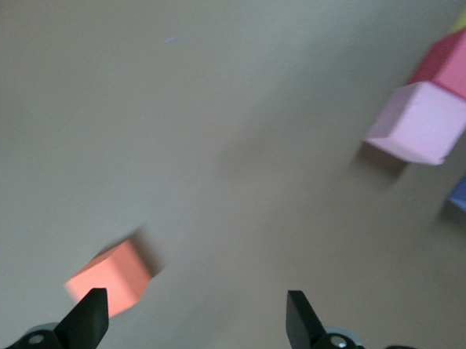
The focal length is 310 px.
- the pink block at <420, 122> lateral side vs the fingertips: right
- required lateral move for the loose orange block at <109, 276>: left
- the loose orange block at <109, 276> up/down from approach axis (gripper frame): down 49 millimetres
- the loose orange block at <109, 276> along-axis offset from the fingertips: 173 millimetres
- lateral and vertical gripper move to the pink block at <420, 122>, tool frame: right 212 millimetres, up 118 millimetres
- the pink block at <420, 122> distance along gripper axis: 146 millimetres
